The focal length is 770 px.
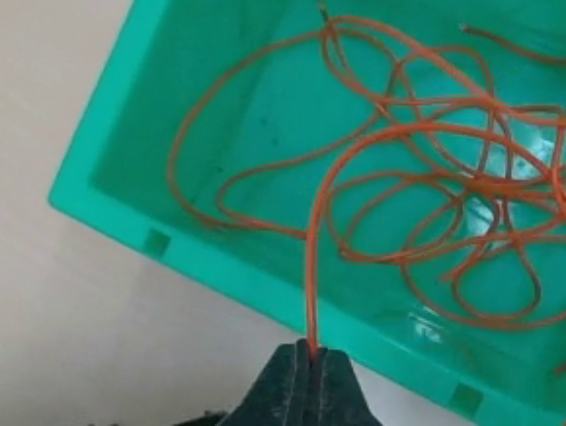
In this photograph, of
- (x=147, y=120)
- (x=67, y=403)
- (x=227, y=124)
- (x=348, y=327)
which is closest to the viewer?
(x=348, y=327)

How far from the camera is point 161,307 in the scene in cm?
28.7

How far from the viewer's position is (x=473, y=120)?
0.837ft

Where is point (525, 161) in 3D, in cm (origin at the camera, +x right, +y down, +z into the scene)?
(8.0, -1.7, 24.9)

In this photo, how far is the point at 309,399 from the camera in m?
0.110

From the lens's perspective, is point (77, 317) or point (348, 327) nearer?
point (348, 327)

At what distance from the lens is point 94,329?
0.294 m

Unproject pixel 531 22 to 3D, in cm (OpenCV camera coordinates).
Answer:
(7.5, -5.7, 22.9)

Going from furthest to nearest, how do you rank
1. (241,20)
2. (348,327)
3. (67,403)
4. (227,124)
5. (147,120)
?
(67,403), (227,124), (241,20), (147,120), (348,327)

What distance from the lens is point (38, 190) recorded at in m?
0.304

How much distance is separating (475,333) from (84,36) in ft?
0.599

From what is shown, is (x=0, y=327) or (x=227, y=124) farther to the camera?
(x=0, y=327)

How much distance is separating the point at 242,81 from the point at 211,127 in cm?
2.0

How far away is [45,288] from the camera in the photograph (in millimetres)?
301

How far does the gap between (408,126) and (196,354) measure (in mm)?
113

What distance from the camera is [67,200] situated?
0.211 m

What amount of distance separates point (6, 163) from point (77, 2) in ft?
0.221

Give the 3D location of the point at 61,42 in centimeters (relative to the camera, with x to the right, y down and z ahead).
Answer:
(-8.4, -6.5, 30.5)

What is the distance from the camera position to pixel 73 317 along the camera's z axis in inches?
11.68

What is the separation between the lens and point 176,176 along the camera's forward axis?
248 mm

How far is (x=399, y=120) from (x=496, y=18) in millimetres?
46

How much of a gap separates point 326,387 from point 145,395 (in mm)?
186
